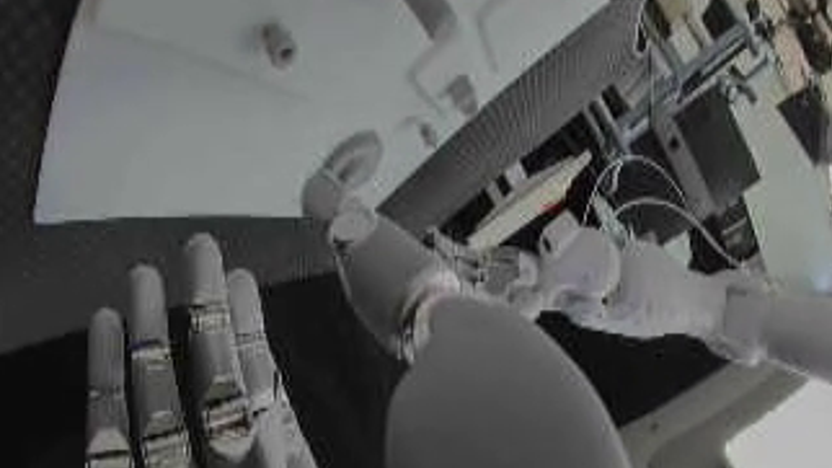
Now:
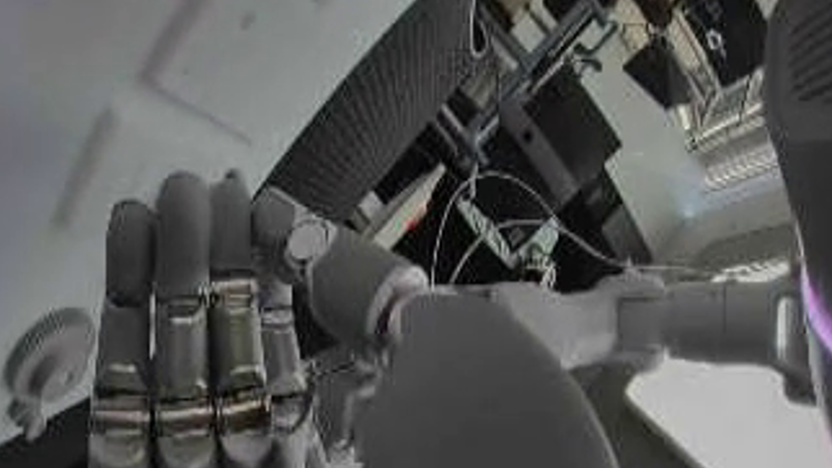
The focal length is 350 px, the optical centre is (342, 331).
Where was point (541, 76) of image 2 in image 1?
[693, 89]
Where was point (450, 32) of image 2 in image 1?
[620, 33]
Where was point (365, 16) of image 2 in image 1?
[573, 14]
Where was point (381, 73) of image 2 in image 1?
[569, 53]
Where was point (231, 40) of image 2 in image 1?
[515, 10]
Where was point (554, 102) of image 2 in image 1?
[703, 120]
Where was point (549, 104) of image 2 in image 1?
[698, 121]
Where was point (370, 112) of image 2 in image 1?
[555, 80]
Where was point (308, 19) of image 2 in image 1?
[548, 9]
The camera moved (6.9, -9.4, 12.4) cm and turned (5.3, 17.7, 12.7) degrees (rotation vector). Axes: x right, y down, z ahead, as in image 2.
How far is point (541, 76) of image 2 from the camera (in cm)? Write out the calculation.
Match in image 1: (693, 89)
Lens distortion: too large to triangulate
Depth by eye ≈ 101.5 cm
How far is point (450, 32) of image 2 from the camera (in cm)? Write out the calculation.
Match in image 1: (620, 33)
Lens distortion: too large to triangulate
Depth by eye ≈ 34.5 cm
